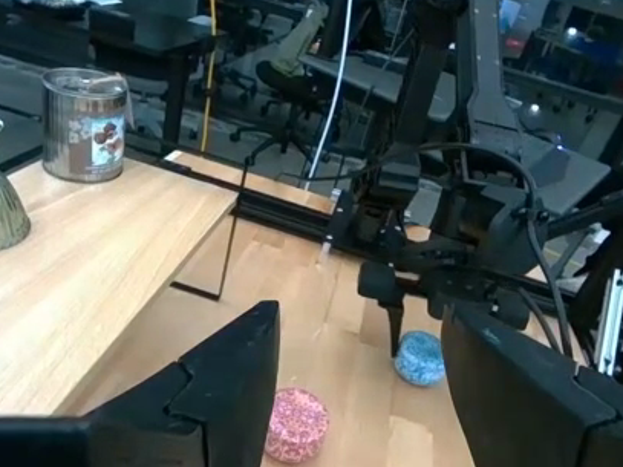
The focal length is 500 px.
the point at (260, 137) vs the point at (48, 13) nearer = The point at (48, 13).
the point at (283, 363) distance to camera = 550mm.
shallower of the point at (317, 446) and the point at (236, 179) = The point at (317, 446).
est. distance the point at (283, 363) to the point at (48, 13) = 1997mm.
closer to viewer the point at (486, 6) vs the point at (149, 62) = The point at (486, 6).
direct distance the point at (236, 179)–the point at (149, 62) = 1495mm.
